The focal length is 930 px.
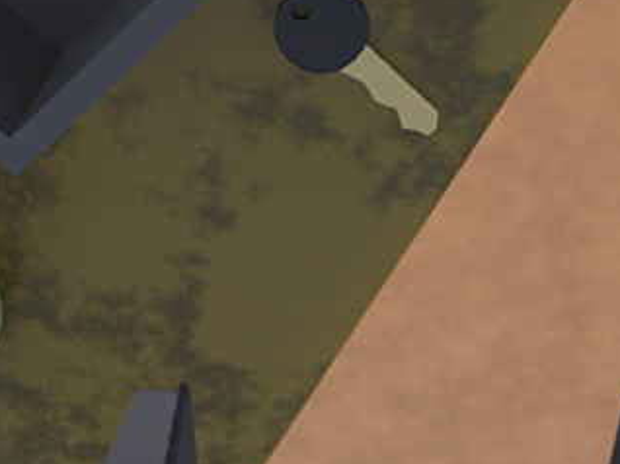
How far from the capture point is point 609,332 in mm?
1097

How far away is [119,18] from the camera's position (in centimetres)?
17.0

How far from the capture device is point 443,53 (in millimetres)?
203

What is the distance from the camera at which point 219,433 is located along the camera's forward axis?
0.27 meters

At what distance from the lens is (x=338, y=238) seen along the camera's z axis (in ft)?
0.76

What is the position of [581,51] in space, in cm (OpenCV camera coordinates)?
(26.4, -17.5, 89.7)

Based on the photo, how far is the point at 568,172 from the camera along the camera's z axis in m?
0.97

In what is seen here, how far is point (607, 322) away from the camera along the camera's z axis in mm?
1089

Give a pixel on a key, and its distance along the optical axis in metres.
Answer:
[346,47], 0.199 metres

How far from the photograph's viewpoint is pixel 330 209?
227 millimetres
